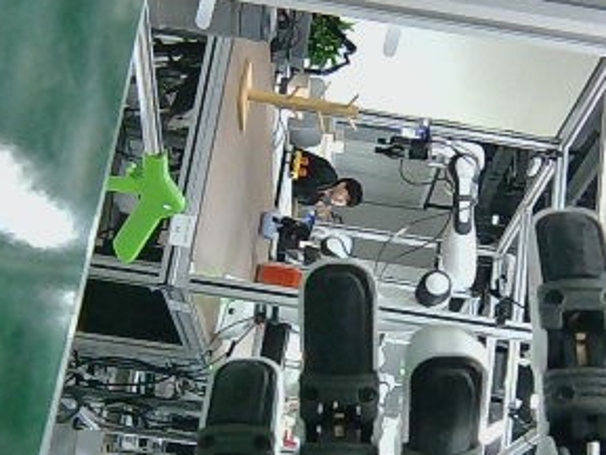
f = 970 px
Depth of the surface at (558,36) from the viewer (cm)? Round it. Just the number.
56
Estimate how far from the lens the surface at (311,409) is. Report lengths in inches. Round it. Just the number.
8
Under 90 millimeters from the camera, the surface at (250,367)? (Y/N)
N.
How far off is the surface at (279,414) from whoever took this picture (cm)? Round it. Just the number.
21
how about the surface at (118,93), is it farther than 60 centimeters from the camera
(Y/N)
N.
